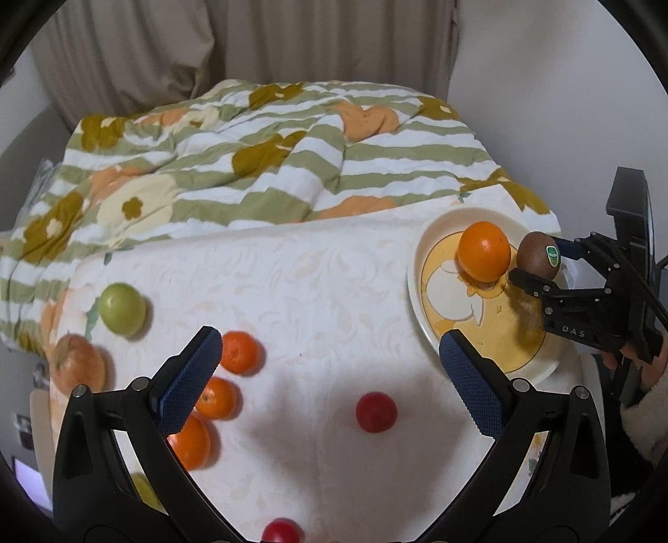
**What is the depth value of the spot at column 120, row 209?**
Maybe 503mm.

**What distance separates the spot at column 338, row 389 from the camera?**
187mm from the camera.

**Measure the straight-line distance from the spot at column 141, row 276 to the spot at column 120, row 209.**
roughly 459mm

**Which is nearest the camera out of the spot at column 141, row 276 and the spot at column 453, row 411?**
The nearer one is the spot at column 453, row 411.

**how far away is the spot at column 299, row 78 from the camera in this shot**
About 1053mm from the camera.

**How far off is the spot at column 517, row 74 from whoever took this picture?**
Looks like 541mm.

**Distance between the spot at column 517, row 74 and the spot at column 225, row 279 please**
They're about 1034mm apart.

